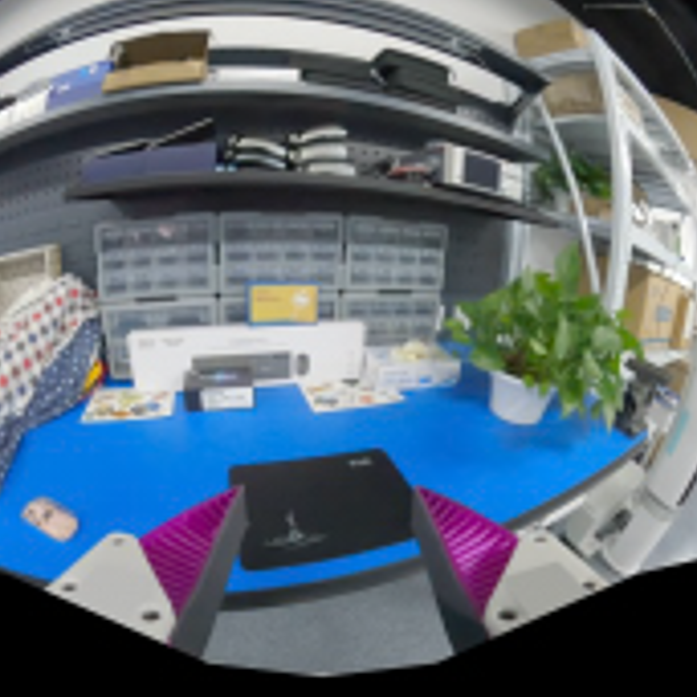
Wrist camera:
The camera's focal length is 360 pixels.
Could you work out the distance between the point at (515, 421) and the point at (79, 258)? (Unit: millimeters)
The point at (515, 421) and the point at (79, 258) sit about 1168 mm from each other.
The point at (340, 389) from the point at (393, 201), distance? (Unit: millimeters)
The point at (393, 201) lies at a distance from the point at (340, 389) of about 573 mm.
camera-to-point at (393, 201) minus camera-to-point at (515, 421)? (Unit: millimeters)
The depth gap between the point at (515, 421) and the farther point at (393, 201) is 292 mm.
